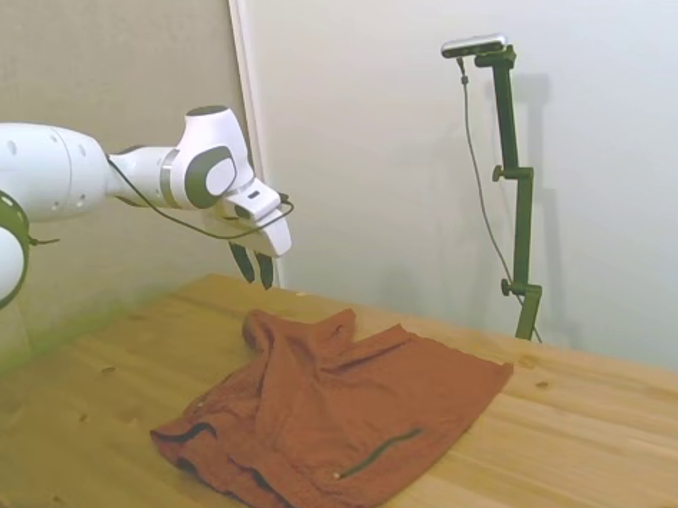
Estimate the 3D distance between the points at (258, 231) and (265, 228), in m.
0.040
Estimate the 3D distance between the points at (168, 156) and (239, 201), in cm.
14.0
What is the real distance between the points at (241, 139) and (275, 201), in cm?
11.4
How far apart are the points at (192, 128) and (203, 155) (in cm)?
5.9
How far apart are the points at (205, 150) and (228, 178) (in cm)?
5.4
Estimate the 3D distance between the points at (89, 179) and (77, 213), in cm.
4.7
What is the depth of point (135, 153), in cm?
87.4
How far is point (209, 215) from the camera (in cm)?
103.4
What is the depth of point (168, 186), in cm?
82.6
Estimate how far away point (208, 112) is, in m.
0.868
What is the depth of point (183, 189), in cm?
81.3
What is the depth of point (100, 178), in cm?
64.3
